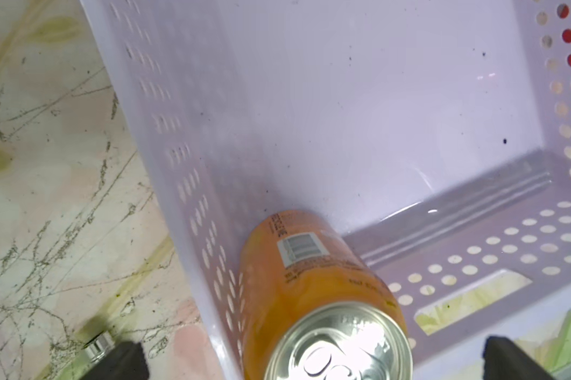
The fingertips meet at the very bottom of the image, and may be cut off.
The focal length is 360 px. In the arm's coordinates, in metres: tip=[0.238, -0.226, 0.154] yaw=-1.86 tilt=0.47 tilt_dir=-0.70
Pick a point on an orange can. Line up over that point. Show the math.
Orange can: at (325, 357)
Going straight down, the gripper lands at: (296, 310)
Offset right in the picture ≈ 0.009 m
Offset up in the picture ≈ -0.015 m
Picture right, in the arm's axes = (cos(yaw), sin(yaw)) = (cos(-1.86), sin(-1.86)) = (-0.285, -0.958)
Picture up, in the arm's axes = (-sin(yaw), cos(yaw)) = (0.958, -0.285)
Move = offset right · picture right + offset up · picture up = 0.009 · (-0.285, -0.958) + (-0.015) · (0.958, -0.285) = (-0.017, -0.004) m
Target = tip + move = (0.238, -0.226) + (-0.017, -0.004) = (0.221, -0.230) m
Distance to move = √((-0.017)² + (-0.004)²) = 0.017 m
Lined up before moving (within 0.02 m)? 0.017 < 0.02, so yes
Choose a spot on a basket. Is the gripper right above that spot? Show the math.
Basket: at (375, 21)
Going straight down, the gripper lands at: (296, 310)
Offset right in the picture ≈ 0.068 m
Offset up in the picture ≈ 0.128 m
Picture right, in the arm's axes = (cos(yaw), sin(yaw)) = (cos(-1.86), sin(-1.86)) = (-0.285, -0.958)
Picture up, in the arm's axes = (-sin(yaw), cos(yaw)) = (0.958, -0.285)
Move = offset right · picture right + offset up · picture up = 0.068 · (-0.285, -0.958) + 0.128 · (0.958, -0.285) = (0.103, -0.102) m
Target = tip + move = (0.238, -0.226) + (0.103, -0.102) = (0.341, -0.328) m
Distance to move = √(0.103² + (-0.102)²) = 0.145 m
Lined up (within 0.02 m)? 0.145 ≥ 0.02, so no
